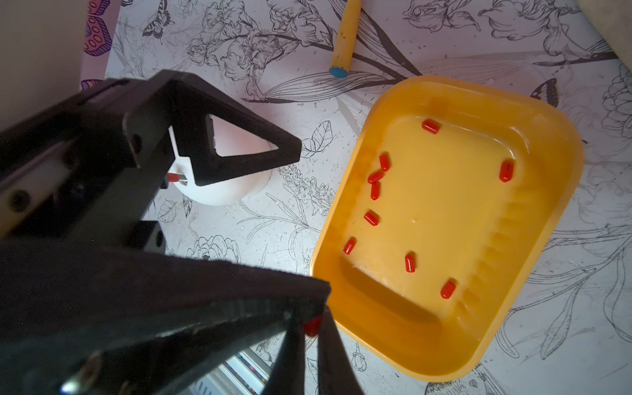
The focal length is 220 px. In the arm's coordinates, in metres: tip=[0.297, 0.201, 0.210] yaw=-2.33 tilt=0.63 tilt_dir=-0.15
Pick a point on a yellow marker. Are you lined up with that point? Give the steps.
Yellow marker: at (345, 41)
Where the gripper would land if lowered vertically: (311, 320)
Error right in the picture ≈ -0.027 m (as if seen from straight overhead; perspective puts the point's pixel right of the landing spot)
Error up in the picture ≈ 0.229 m
Picture right, in the arm's axes = (cos(yaw), sin(yaw)) = (cos(-2.33), sin(-2.33)) = (-0.688, -0.725)
Picture up, in the arm's axes = (-sin(yaw), cos(yaw)) = (0.725, -0.688)
Move = error right · picture right + error up · picture up = -0.027 · (-0.688, -0.725) + 0.229 · (0.725, -0.688) = (0.185, -0.138) m
New position = tip + move = (0.297, 0.201) + (0.185, -0.138) = (0.482, 0.063) m
Length of the move = √(0.185² + (-0.138)²) = 0.231 m
Lined up (within 0.02 m)? 0.231 ≥ 0.02, so no
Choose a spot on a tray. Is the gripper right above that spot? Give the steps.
Tray: at (472, 224)
Where the gripper would land if lowered vertically: (311, 320)
Error right in the picture ≈ 0.105 m
Error up in the picture ≈ 0.027 m
Picture right, in the arm's axes = (cos(yaw), sin(yaw)) = (cos(-2.33), sin(-2.33)) = (-0.688, -0.725)
Picture up, in the arm's axes = (-sin(yaw), cos(yaw)) = (0.725, -0.688)
Move = error right · picture right + error up · picture up = 0.105 · (-0.688, -0.725) + 0.027 · (0.725, -0.688) = (-0.053, -0.095) m
New position = tip + move = (0.297, 0.201) + (-0.053, -0.095) = (0.244, 0.106) m
Length of the move = √((-0.053)² + (-0.095)²) = 0.109 m
Lined up (within 0.02 m)? 0.109 ≥ 0.02, so no
